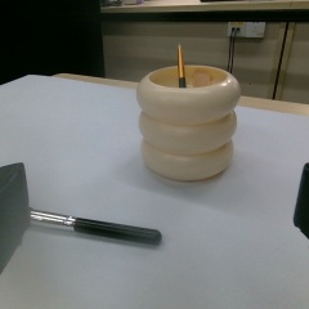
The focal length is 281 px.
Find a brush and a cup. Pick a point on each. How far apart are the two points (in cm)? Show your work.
Brush: at (95, 227), depth ≈ 23.3 cm
Cup: at (188, 121), depth ≈ 25.2 cm
Gap across the image ≈ 12.1 cm
Depth gap = 25.2 - 23.3 = 1.9 cm
Straight-line distance = sqrt(gap across the image^2 + depth gap^2) = sqrt(12.1^2 + 1.9^2) = 12.2 cm
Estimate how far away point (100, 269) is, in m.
0.21
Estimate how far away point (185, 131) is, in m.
0.26
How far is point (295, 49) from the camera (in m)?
1.31
